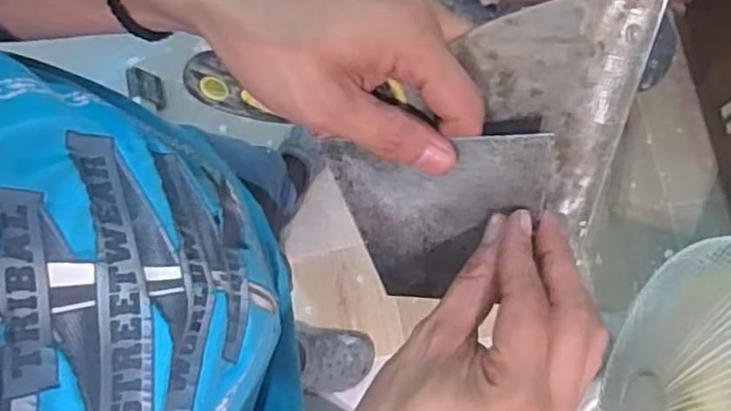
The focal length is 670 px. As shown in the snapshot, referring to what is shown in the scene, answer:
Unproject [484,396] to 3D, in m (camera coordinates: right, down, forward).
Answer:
(0.046, 0.074, 0.260)

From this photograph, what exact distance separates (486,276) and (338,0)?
0.443 ft

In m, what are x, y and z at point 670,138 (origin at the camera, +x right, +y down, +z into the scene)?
(0.658, -0.146, 1.452)

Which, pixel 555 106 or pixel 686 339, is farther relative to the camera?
pixel 686 339

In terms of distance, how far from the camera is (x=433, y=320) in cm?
29.7

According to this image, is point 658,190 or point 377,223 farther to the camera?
point 658,190

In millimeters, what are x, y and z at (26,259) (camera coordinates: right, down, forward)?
(-137, 22, 271)

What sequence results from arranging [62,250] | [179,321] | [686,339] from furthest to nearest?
[686,339], [179,321], [62,250]

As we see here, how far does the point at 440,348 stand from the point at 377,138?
0.095 meters

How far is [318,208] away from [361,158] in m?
1.153

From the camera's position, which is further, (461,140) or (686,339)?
(686,339)

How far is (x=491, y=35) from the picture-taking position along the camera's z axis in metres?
0.293

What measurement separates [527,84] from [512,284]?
90mm

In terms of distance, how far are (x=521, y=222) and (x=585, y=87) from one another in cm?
6.6

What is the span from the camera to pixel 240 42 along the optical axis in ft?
0.900

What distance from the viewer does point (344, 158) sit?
1.098ft

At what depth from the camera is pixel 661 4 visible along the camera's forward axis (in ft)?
0.893

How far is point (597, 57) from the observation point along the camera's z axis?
0.289 meters

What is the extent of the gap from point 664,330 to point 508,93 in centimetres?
49.8

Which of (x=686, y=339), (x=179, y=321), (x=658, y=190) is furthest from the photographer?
(x=658, y=190)

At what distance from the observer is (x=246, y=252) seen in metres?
0.394

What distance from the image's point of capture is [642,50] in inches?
11.19

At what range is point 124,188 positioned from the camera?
323 mm
